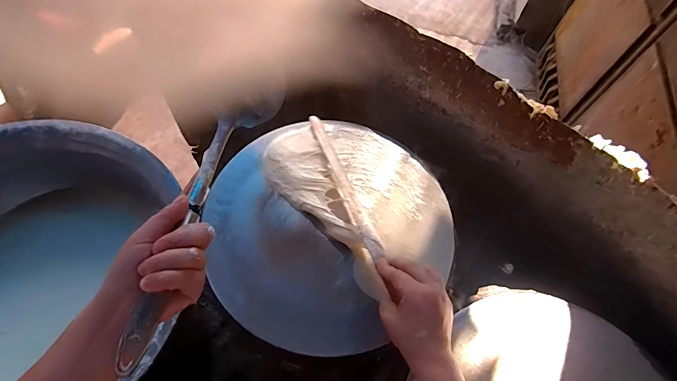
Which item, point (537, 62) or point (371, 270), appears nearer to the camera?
point (371, 270)

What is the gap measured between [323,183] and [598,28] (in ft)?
5.190

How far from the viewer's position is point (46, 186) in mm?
830

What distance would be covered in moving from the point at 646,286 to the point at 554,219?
165 mm

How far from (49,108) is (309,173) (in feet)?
5.825

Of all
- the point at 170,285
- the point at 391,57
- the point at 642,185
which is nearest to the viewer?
the point at 170,285

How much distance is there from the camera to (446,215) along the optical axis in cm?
60.2

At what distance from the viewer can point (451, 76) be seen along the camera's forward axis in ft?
2.114

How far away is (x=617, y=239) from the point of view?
0.590 metres

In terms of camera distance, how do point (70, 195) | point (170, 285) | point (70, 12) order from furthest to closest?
1. point (70, 12)
2. point (70, 195)
3. point (170, 285)

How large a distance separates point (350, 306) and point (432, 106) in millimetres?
425

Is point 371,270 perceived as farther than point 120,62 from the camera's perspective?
No

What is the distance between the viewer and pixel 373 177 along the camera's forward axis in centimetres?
62.0

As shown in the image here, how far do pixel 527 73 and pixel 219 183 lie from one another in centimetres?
217.7

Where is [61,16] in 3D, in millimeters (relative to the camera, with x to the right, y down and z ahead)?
(-1164, -731, 1577)

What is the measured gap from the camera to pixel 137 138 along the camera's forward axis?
68.22 inches

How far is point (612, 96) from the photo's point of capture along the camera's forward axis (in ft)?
4.340

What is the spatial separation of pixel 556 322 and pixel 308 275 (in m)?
0.370

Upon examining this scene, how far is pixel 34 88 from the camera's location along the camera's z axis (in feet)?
5.593

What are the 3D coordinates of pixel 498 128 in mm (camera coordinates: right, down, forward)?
(278, -108, 651)

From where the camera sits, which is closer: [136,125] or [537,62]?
[136,125]

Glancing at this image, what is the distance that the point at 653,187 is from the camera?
48.8 centimetres

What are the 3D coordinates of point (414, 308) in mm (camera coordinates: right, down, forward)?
(86, 132, 421)
